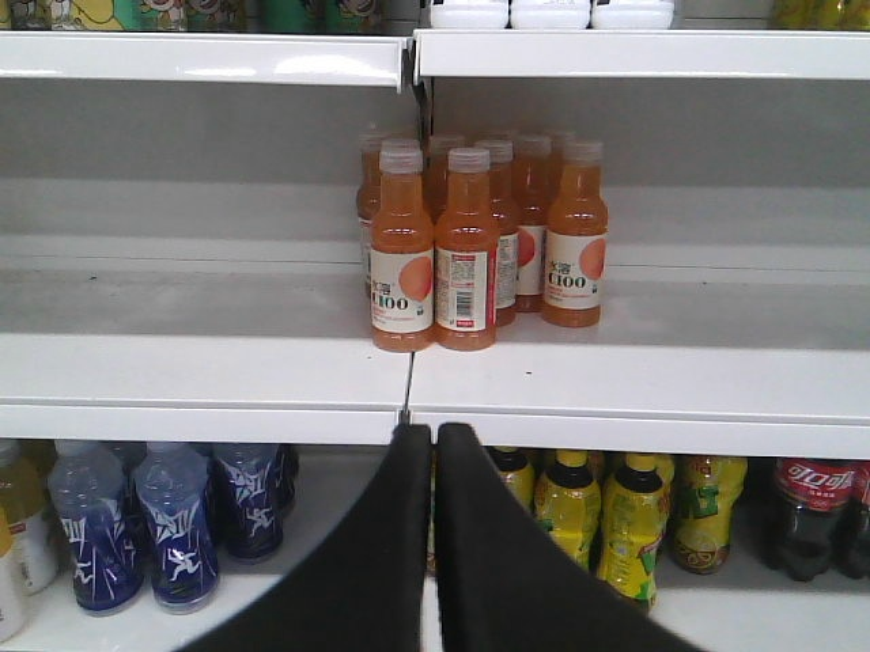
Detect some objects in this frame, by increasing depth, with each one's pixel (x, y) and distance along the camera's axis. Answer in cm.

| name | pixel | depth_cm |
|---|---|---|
| orange juice bottle | [401, 231] | 63.1 |
| orange juice bottle | [466, 234] | 63.5 |
| orange juice bottle | [435, 174] | 65.7 |
| yellow plastic bottle | [634, 504] | 67.0 |
| orange juice bottle | [505, 211] | 67.4 |
| yellow plastic bottle | [567, 496] | 67.7 |
| blue plastic bottle | [86, 482] | 68.4 |
| blue plastic bottle | [171, 481] | 68.9 |
| orange juice bottle | [578, 218] | 69.2 |
| yellow plastic bottle | [26, 507] | 71.9 |
| orange juice bottle | [530, 192] | 72.7 |
| dark cola bottle | [810, 496] | 73.8 |
| yellow plastic bottle | [708, 488] | 74.5 |
| dark cola bottle | [853, 537] | 76.6 |
| blue plastic bottle | [253, 531] | 79.3 |

